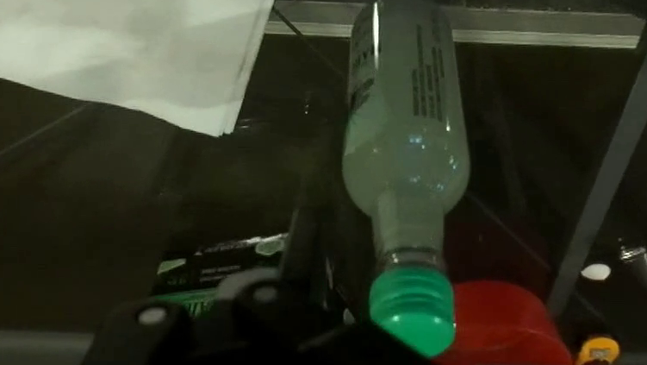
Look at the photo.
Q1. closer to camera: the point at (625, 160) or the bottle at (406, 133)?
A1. bottle at (406, 133)

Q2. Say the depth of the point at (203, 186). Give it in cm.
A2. 41.2

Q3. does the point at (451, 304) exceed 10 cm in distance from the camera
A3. yes

